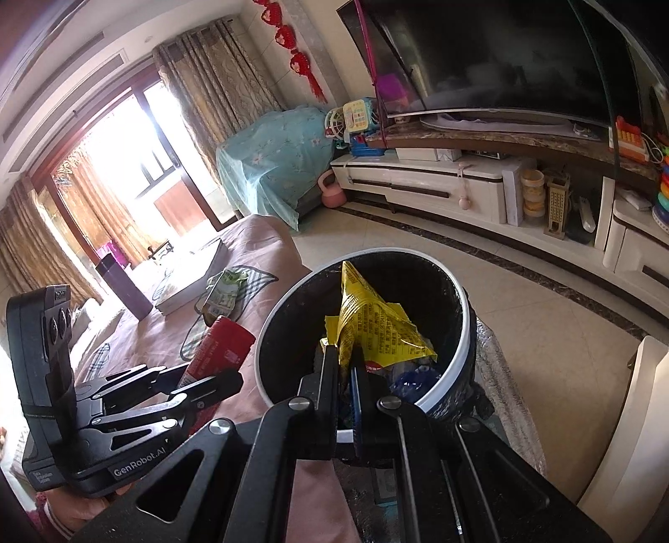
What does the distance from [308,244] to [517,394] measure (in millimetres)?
1330

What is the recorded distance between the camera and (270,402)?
18.9cm

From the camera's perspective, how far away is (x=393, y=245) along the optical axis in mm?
1175

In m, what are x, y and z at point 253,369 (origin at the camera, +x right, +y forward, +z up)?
(-0.089, 0.245, -0.085)

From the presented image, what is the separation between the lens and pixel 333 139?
1508 mm

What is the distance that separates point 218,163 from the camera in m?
1.92

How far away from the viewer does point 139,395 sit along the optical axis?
0.439 feet

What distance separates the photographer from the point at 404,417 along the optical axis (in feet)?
0.23

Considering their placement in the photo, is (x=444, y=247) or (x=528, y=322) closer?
(x=528, y=322)

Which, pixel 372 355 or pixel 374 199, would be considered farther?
pixel 374 199

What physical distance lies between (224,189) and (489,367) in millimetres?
2368

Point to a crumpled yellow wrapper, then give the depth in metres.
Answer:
(368, 325), 0.121 metres

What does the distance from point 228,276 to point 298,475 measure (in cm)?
33.3

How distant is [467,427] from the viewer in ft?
0.20

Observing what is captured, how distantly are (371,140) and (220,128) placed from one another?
1.70m

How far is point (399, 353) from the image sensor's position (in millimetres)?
121

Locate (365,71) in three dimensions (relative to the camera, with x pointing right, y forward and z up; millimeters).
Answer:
(156, 1143, 1305)

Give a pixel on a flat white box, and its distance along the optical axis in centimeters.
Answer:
(192,279), 45.7 centimeters

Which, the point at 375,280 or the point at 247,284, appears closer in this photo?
the point at 375,280
